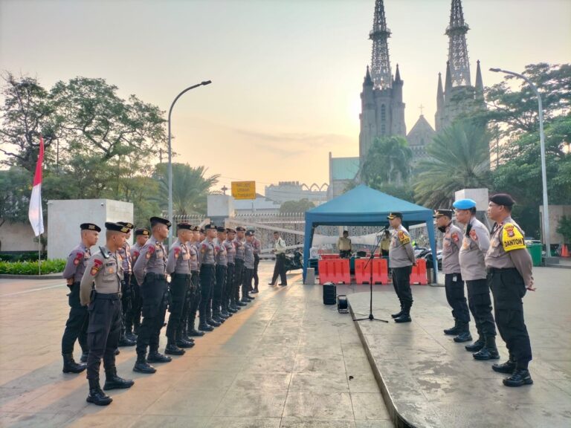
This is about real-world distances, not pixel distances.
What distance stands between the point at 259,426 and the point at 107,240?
2.57 metres

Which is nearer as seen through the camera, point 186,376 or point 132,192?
point 186,376

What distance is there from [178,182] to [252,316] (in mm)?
25193

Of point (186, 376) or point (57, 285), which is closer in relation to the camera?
point (186, 376)

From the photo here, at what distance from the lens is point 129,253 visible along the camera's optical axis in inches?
261

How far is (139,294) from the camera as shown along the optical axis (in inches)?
259

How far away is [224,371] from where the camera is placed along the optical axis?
483 centimetres

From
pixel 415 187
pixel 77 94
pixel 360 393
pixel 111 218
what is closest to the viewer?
pixel 360 393

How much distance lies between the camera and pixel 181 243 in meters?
5.88

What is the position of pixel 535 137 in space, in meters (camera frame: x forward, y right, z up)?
(24.19, 15.48, 4.72)

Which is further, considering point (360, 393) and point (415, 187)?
point (415, 187)

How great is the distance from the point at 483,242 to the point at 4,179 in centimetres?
2746

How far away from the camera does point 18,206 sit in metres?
24.4

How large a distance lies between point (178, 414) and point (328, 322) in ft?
13.9

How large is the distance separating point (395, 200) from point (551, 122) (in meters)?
19.8

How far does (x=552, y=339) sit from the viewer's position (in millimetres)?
5734

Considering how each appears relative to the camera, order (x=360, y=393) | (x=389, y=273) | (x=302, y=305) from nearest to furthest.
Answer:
(x=360, y=393) → (x=302, y=305) → (x=389, y=273)

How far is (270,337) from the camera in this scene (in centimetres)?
645

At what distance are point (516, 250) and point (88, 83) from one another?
1072 inches

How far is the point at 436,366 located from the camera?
4445 millimetres

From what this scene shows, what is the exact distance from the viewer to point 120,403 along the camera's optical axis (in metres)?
3.95

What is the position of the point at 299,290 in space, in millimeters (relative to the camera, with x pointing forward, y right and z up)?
(11797, 438, -2323)

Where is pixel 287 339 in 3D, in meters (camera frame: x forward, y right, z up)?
(6.34, 0.03, -2.03)
